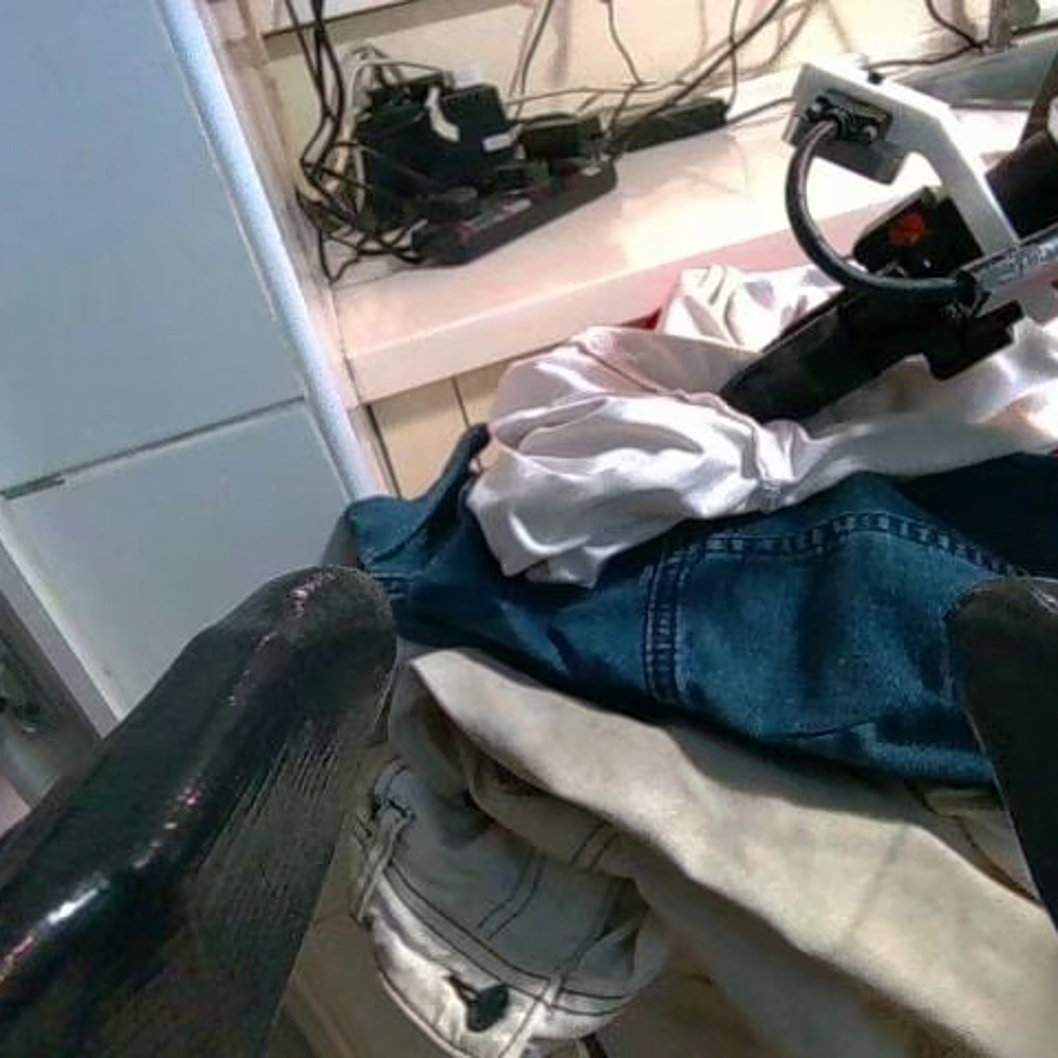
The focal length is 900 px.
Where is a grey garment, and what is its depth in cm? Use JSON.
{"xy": [538, 832], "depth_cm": 29.5}
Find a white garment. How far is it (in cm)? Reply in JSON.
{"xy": [618, 439], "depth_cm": 30.2}
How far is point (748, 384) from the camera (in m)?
0.328
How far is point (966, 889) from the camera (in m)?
0.250
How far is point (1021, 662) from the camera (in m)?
0.088
